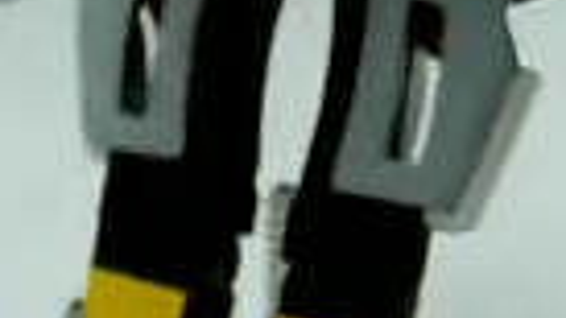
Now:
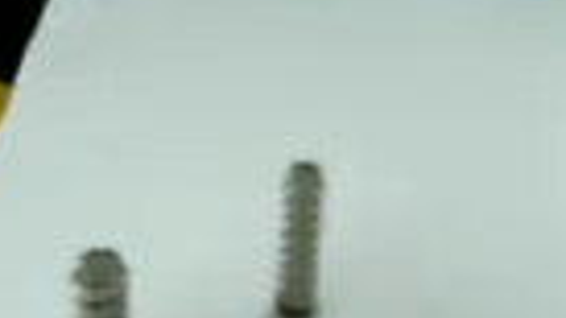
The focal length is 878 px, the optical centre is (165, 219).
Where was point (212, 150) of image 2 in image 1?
hidden
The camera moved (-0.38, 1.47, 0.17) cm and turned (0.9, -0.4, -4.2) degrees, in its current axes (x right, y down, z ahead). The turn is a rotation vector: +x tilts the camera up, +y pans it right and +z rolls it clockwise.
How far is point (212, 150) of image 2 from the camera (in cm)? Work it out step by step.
In image 1: hidden, so can't triangulate
Depth: about 49.7 cm
